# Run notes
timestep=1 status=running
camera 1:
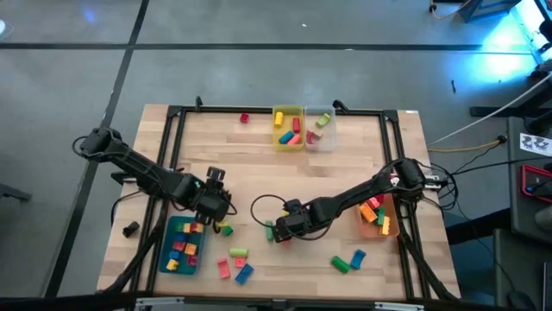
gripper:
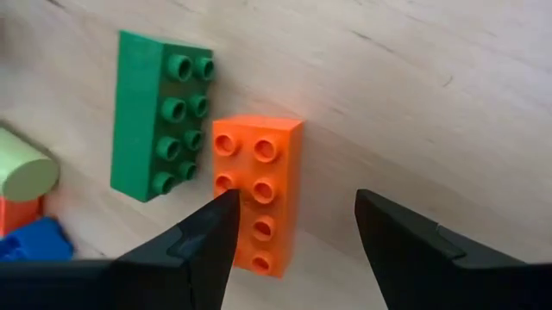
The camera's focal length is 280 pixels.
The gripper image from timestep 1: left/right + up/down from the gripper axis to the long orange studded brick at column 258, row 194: Translate 1.7 centimetres to the left and 0.6 centimetres up.
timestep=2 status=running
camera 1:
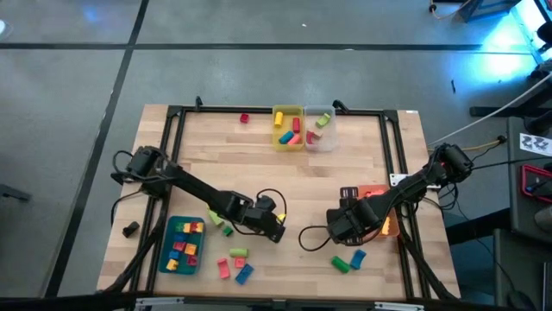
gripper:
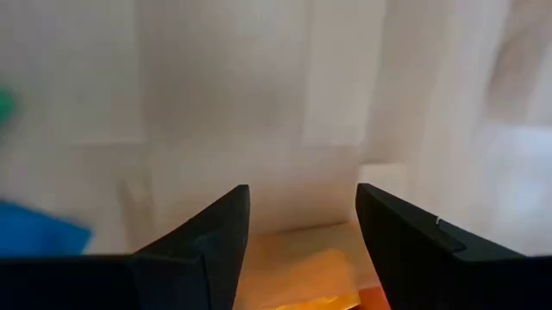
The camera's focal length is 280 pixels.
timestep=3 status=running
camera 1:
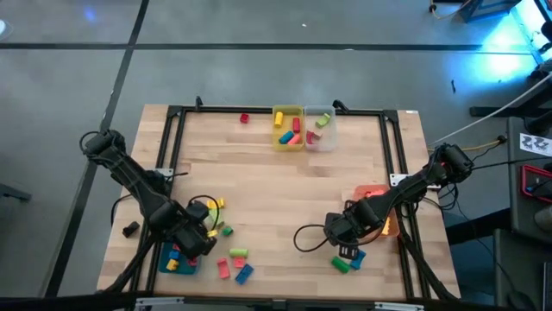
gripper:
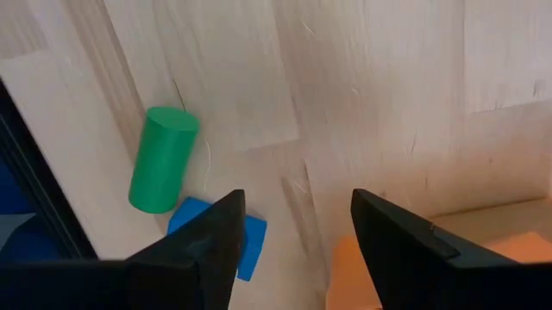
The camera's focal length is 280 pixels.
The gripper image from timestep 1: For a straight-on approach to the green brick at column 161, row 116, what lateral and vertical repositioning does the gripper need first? The offset is 5.3 centimetres to the left and 3.2 centimetres up.
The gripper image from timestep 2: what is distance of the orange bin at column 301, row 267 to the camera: 16.7 centimetres from the camera.
